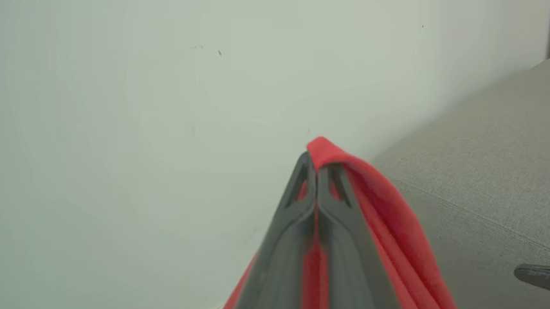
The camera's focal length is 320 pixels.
Operator: As seen in the photo, which lies farther from the camera: the point at (86, 245) or the point at (529, 31)?
[A] the point at (529, 31)
[B] the point at (86, 245)
Robot: A
Operator: I'd like to know which is nearer the camera: the point at (514, 21) or the point at (231, 53).
[A] the point at (231, 53)
[B] the point at (514, 21)
Robot: A
Operator: Depth reading at the point at (204, 222)?
[A] 63.0 centimeters
[B] 172.7 centimeters
[C] 104.3 centimeters
Robot: A
